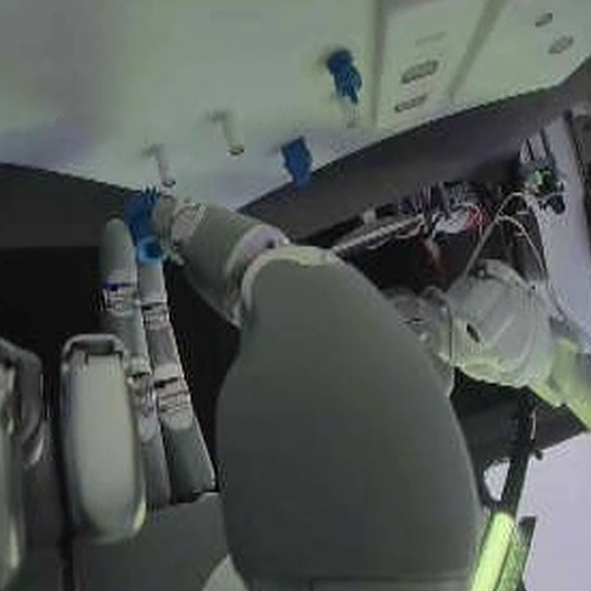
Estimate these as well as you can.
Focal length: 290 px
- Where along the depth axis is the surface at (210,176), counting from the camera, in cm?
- It's roughly 21.1 cm from the lens.
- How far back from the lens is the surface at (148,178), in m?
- About 0.168 m from the camera.
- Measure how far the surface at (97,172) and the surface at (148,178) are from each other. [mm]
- About 39 mm, straight-line.
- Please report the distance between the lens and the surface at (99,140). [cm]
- Depth: 11.2 cm.
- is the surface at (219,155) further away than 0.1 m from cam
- yep
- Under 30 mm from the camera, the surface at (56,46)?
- nope
